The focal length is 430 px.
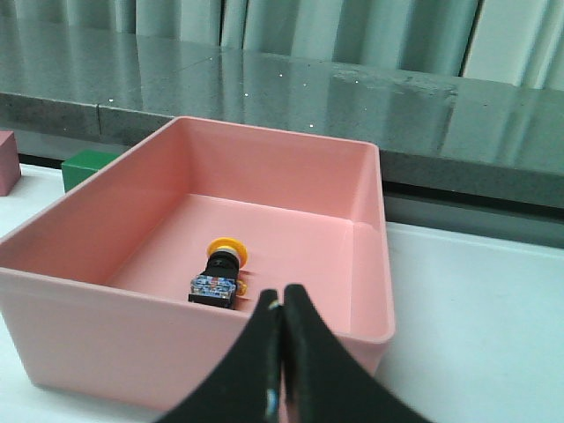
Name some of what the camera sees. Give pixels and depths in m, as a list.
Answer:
- bin [177, 353]: 0.248 m

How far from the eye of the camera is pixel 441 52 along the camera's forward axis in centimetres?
106.2

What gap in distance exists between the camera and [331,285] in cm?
41.3

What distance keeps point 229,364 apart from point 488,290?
1.413ft

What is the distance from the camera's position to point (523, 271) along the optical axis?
479 millimetres

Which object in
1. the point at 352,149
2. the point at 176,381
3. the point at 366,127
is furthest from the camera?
the point at 366,127

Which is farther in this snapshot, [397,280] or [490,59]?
[490,59]

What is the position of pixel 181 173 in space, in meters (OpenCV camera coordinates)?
(-0.118, -0.034, 0.524)

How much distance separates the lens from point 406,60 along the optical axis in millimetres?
1083

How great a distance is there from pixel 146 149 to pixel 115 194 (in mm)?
69

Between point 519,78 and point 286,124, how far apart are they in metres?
0.751

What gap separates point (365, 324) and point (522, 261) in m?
0.301

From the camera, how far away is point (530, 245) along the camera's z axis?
0.534m

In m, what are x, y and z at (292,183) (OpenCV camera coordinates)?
(0.016, -0.021, 0.524)

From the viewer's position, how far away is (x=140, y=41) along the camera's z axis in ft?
3.280

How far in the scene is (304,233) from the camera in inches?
19.39

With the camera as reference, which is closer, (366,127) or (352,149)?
(352,149)

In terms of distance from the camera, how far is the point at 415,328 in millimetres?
380
